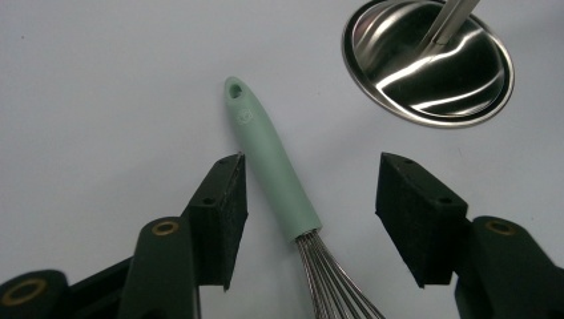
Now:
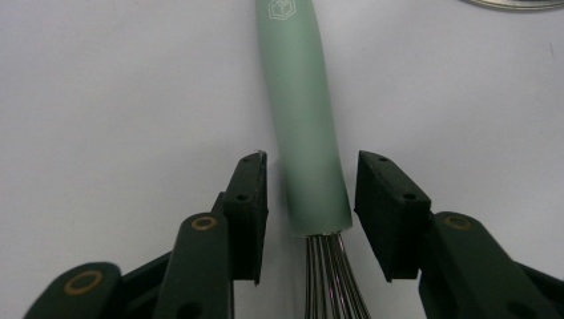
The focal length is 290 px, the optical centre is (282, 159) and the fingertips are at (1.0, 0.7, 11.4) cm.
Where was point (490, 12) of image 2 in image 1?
[413, 124]
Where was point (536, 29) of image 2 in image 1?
[447, 138]
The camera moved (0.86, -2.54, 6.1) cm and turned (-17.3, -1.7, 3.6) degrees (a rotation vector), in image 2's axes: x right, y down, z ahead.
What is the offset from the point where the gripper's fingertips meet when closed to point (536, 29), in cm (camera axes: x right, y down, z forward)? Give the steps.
Same point in image 1: (447, 138)
Lens distortion: small
With the camera's turn undone = (447, 138) rotated by (17.3, 1.7, -3.6) degrees = (467, 32)
Shift in x = 467 - 536 = -69 px
Pixels from centre = 467 - 282 = 185 px
Depth = (focal length * move right - pixels from centre * move ahead) / shift = (290 * 0.86 - 185 * 6.1) / (-69) = (249.4 - 1128.5) / (-69) = -879.1 / (-69) = 12.7 cm
Right of the camera = (x - centre x) * depth / focal length = (536 - 282) * 12.7 / 290 = 11.1 cm
Down from the camera = (y - centre y) * depth / focal length = (29 - 159) * 12.7 / 290 = -5.7 cm
From the fingertips = (right, down, depth) - fingertips = (11.1, -5.7, 12.7) - (1.0, 0.7, 11.4) = (10.1, -6.4, 1.3) cm
Between the fingers? no
